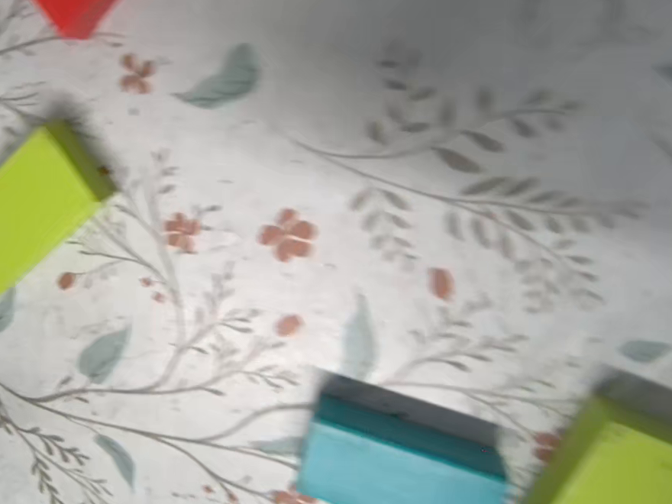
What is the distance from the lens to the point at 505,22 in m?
0.149

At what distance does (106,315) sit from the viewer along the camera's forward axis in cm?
17.7

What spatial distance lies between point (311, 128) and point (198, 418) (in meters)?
0.107

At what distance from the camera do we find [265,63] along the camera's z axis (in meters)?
0.152

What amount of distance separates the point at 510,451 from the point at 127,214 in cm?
14.6

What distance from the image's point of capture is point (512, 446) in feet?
0.606

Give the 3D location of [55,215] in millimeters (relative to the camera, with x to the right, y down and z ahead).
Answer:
(-91, -11, 151)

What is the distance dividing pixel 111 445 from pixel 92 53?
140 mm

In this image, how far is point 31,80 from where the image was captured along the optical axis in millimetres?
153

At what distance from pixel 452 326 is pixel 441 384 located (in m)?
0.019

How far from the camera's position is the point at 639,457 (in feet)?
0.550

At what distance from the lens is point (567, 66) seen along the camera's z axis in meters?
0.152

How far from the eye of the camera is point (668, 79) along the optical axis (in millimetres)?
153

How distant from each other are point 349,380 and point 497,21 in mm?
109

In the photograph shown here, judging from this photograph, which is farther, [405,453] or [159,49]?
[405,453]

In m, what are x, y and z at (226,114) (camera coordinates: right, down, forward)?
(-0.035, -0.040, 0.156)

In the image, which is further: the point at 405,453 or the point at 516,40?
the point at 405,453

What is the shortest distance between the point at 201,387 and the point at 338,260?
0.068 metres

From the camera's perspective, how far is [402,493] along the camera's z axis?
0.573ft

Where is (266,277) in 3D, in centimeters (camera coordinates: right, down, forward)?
(-2.4, 0.8, 17.1)
